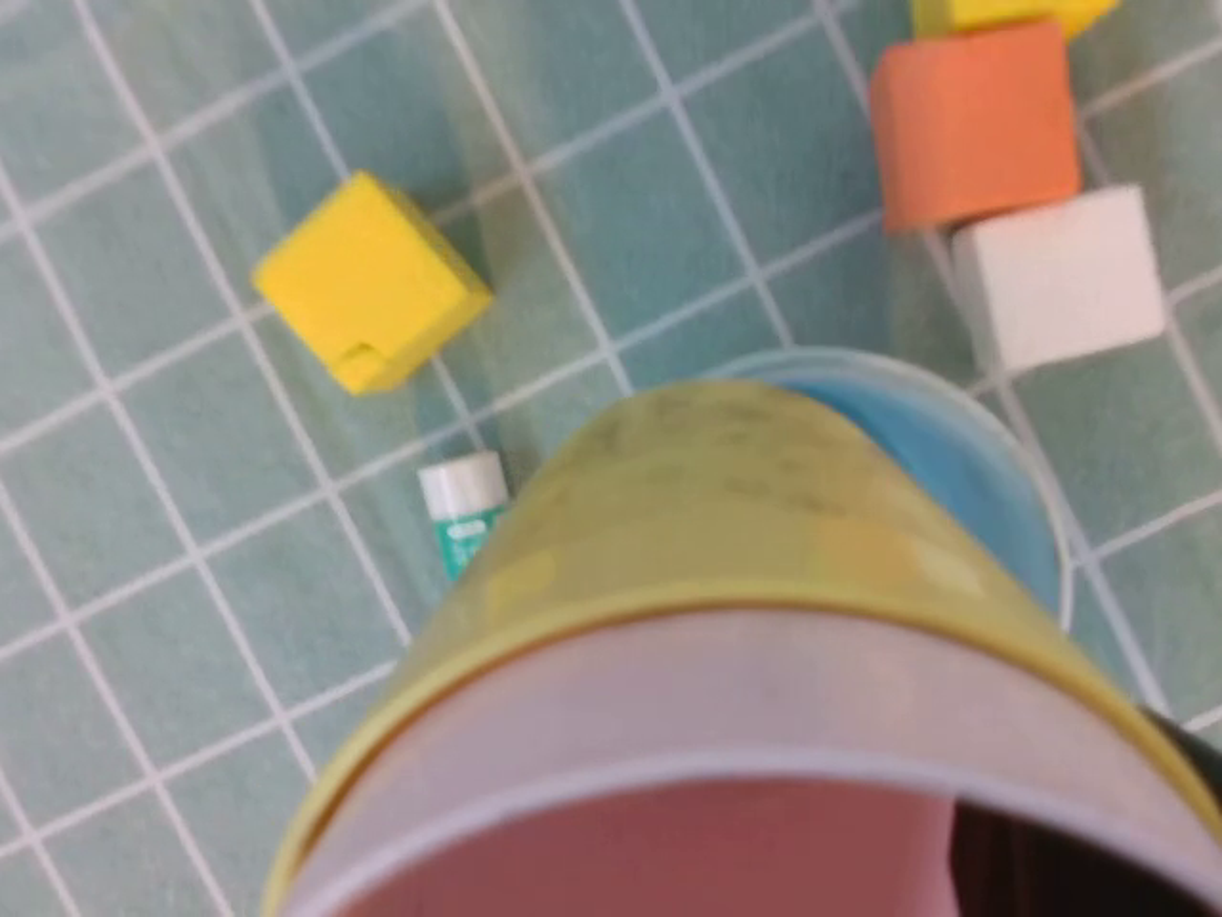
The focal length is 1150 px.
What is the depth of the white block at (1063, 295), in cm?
23.6
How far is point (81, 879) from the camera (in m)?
0.301
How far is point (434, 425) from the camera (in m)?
0.278
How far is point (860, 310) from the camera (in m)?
0.266
